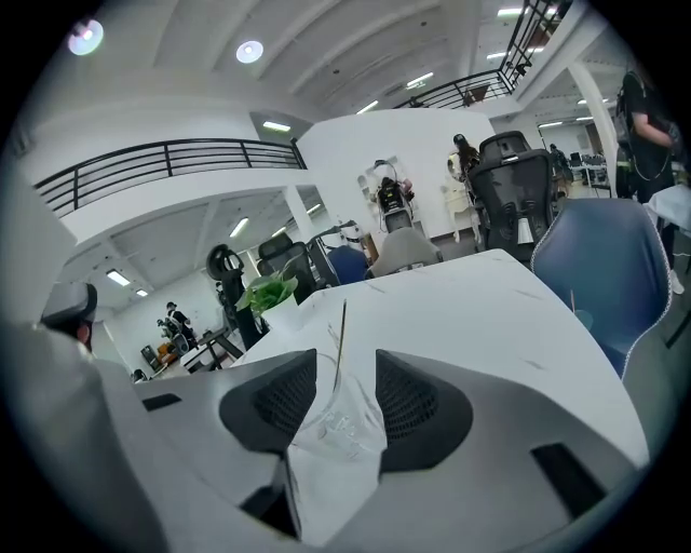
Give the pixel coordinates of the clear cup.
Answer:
(344,423)

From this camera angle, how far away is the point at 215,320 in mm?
5204

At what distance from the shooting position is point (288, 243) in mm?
1447

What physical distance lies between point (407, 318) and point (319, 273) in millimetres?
2822

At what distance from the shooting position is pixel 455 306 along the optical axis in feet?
0.869

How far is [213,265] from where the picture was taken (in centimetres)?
61.1

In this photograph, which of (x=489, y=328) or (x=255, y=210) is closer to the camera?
(x=489, y=328)

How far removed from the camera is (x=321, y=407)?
18.6 cm

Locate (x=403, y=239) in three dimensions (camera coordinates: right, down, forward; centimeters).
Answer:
(39.2, -24.0, 107.8)

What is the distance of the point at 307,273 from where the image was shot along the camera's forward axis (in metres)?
1.465

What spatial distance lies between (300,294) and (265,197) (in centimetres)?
324.2

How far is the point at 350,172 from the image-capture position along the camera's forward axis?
122.43 inches

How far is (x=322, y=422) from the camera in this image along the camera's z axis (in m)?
0.164

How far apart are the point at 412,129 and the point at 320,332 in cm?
356.2

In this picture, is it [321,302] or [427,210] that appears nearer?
[321,302]

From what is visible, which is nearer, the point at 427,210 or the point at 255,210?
the point at 427,210

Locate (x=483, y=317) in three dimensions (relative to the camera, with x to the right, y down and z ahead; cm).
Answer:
(21.6, 6.8, 20.9)

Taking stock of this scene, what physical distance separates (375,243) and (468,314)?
10.394 ft
